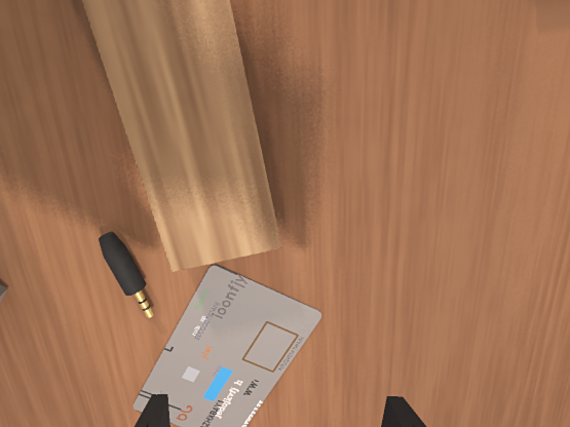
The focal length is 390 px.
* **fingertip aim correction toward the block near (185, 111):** 1 inch left and 3 inches up.
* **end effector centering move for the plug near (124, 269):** 2 inches left and 0 inches up.
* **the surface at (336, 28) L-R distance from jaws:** 1 inch right.
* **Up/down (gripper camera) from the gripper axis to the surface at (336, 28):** Up.
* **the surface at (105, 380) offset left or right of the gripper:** 3 inches left.
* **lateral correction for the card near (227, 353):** Left.
